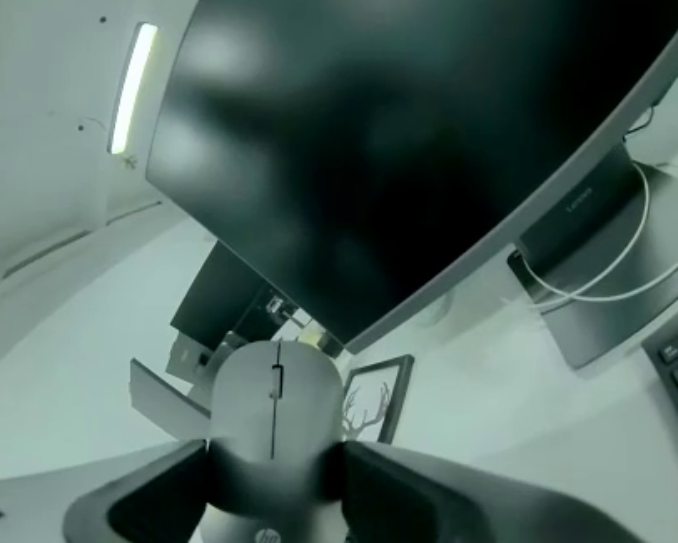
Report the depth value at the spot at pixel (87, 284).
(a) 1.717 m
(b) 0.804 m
(a) 1.717 m
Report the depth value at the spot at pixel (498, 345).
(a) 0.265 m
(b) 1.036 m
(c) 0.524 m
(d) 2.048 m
(a) 0.265 m
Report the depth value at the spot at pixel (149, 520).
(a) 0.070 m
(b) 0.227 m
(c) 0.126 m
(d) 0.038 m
(d) 0.038 m
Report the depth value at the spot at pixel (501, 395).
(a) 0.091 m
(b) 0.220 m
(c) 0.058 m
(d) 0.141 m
(b) 0.220 m
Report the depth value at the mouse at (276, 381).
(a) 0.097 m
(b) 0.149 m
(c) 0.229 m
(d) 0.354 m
(a) 0.097 m
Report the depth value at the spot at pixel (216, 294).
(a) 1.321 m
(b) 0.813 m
(b) 0.813 m
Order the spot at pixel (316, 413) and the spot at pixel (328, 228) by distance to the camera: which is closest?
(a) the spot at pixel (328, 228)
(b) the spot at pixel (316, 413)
(b) the spot at pixel (316, 413)
